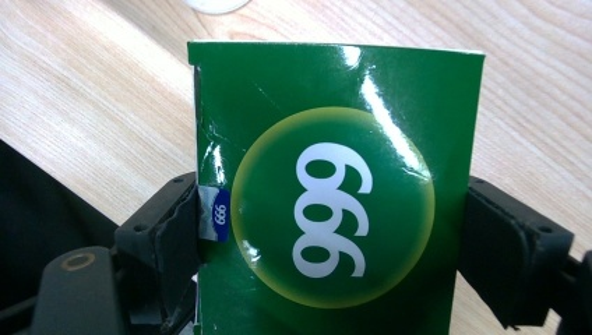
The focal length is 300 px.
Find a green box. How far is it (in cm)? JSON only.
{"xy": [335, 123], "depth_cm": 7.8}
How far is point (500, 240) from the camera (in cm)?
7.1
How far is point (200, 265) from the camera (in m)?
0.086
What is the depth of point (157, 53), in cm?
17.4
